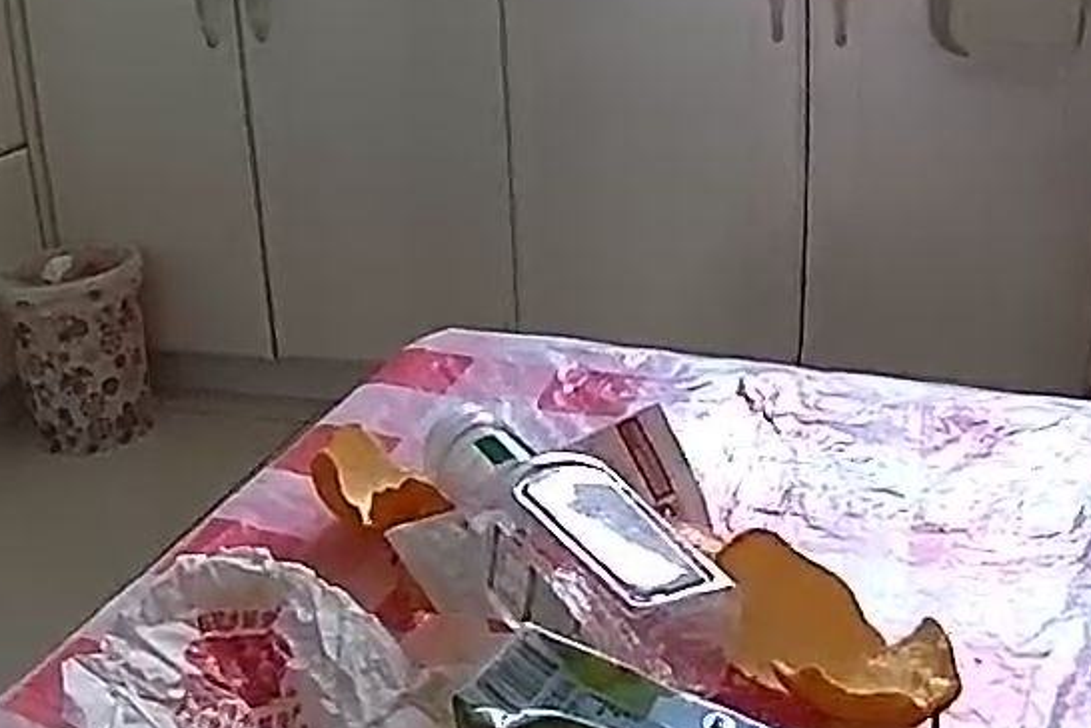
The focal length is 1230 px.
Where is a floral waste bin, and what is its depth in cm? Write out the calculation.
Pixel: (74, 317)
Edges: (15, 356), (147, 344)
Size in the image = √((147 − 15)² + (356 − 344)²) = 133 px
Real size ≈ 18.9 cm
Depth = focal length × real size / size in the image = 1230 × 18.9 / 133 = 174.8 cm
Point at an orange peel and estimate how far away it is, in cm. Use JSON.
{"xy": [786, 615], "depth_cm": 46.5}
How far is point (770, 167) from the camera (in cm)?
137.6
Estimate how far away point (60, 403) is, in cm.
167.7
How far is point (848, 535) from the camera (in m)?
0.556
